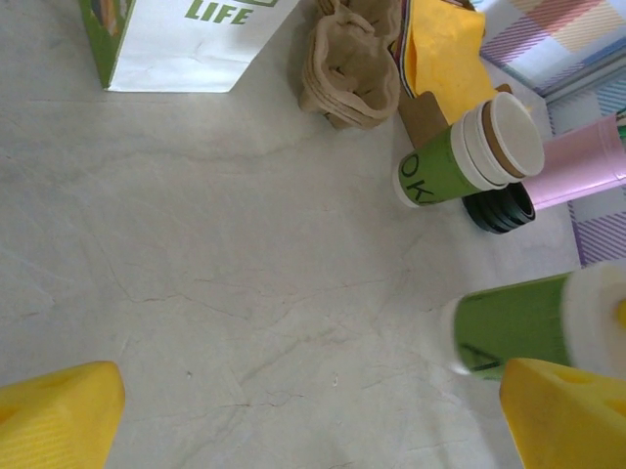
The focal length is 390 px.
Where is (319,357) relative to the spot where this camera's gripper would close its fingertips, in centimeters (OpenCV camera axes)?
(1.0, 7.6, 25.9)

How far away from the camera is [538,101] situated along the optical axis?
0.804 m

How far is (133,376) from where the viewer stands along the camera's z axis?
265mm

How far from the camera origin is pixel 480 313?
0.303 metres

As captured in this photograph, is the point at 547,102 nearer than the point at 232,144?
No

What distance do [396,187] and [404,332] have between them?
170mm

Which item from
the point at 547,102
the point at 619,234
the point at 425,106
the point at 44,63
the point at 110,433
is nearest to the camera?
the point at 110,433

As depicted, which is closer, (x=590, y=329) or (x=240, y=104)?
(x=590, y=329)

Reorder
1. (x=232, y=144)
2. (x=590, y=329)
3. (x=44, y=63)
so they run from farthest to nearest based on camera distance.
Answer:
(x=232, y=144) → (x=44, y=63) → (x=590, y=329)

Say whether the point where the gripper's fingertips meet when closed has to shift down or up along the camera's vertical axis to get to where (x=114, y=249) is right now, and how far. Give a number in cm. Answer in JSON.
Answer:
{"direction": "up", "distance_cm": 2.5}

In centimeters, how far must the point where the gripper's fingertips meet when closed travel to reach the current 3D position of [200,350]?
22.4

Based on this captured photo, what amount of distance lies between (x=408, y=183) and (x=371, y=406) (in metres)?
0.245

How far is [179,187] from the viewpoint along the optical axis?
0.317 meters

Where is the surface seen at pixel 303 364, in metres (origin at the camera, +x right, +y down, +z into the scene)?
(-0.003, 0.115, 0.340)

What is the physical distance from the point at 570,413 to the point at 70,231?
29.1cm

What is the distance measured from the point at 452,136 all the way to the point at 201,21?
0.257 m

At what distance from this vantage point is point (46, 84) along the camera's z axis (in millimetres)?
279

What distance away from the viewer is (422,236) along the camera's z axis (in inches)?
18.69

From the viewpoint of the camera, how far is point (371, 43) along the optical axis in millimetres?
412

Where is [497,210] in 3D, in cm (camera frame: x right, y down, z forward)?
(25.4, -3.4, 51.1)

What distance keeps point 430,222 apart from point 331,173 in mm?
161

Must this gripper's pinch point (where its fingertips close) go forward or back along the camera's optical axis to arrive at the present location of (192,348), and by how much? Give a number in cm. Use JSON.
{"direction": "forward", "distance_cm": 19.8}

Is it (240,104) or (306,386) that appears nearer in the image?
(306,386)

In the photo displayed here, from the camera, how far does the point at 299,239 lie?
0.372 metres

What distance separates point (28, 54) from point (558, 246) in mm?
785

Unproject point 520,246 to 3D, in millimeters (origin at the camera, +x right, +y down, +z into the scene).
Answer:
(339, 17, 606)

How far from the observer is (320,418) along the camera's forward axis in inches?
13.24
